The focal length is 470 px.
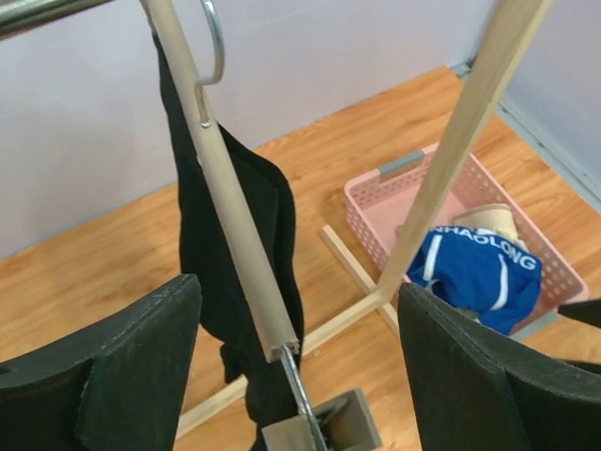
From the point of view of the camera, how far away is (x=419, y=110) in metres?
0.855

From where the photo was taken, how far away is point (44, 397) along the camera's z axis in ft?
0.206

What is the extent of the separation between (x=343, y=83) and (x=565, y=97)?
0.401m

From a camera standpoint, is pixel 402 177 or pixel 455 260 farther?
pixel 402 177

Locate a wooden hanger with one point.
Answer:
(230, 197)

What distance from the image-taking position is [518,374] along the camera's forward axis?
75mm

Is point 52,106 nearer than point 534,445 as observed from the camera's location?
No

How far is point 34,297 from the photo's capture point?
2.112ft

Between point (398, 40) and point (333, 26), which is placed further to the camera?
point (398, 40)

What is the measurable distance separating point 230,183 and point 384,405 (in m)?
0.502

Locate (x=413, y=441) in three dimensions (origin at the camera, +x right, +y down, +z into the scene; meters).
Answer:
(0.140, 0.269, 0.578)

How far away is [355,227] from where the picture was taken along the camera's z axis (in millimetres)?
694

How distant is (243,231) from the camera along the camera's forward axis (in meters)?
0.179

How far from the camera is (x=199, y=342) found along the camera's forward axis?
2.053 feet

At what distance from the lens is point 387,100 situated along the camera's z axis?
0.865 metres

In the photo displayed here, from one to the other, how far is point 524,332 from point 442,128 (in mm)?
404

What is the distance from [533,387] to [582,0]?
866 mm

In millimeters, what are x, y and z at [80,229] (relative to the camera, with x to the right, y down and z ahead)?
(-333, 6, 699)
